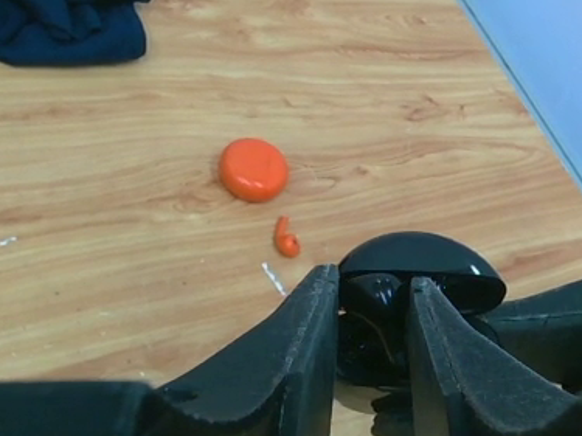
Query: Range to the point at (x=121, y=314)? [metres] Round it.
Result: 0.36 metres
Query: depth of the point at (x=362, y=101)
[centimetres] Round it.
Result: 54 centimetres
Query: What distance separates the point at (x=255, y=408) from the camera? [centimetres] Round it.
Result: 7 centimetres
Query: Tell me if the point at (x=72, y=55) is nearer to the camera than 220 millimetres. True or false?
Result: False
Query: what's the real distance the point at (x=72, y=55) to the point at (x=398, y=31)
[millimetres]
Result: 338 millimetres
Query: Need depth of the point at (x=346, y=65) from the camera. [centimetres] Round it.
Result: 56 centimetres
